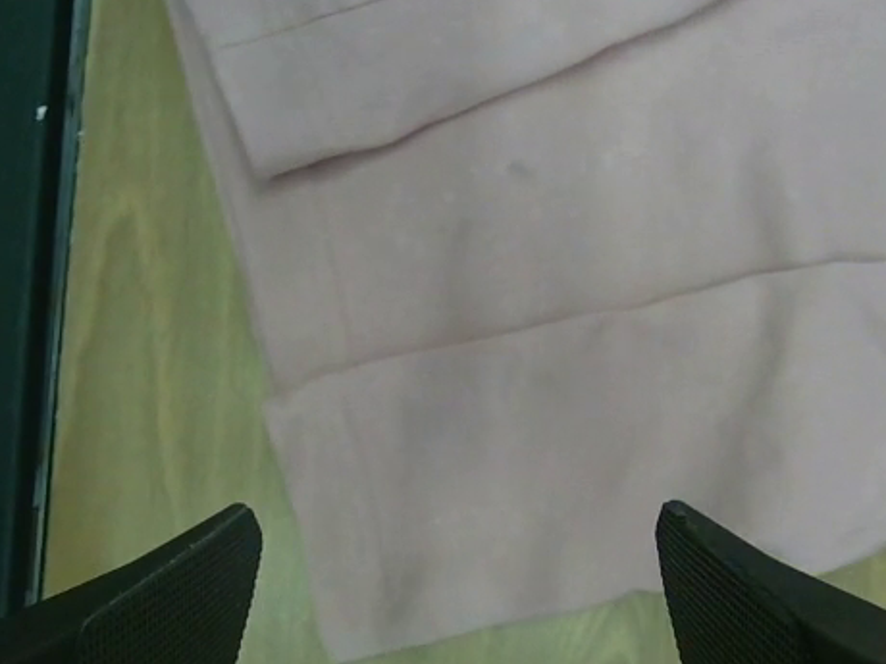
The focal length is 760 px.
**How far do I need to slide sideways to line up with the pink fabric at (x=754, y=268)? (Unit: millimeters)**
90 mm to the right, roughly.

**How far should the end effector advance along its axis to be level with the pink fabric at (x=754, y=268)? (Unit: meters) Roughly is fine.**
Approximately 0.10 m.

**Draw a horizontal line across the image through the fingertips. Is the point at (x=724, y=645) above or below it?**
In the image, the point at (x=724, y=645) is below the fingertips.

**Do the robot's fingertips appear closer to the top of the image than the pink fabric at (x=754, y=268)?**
No.

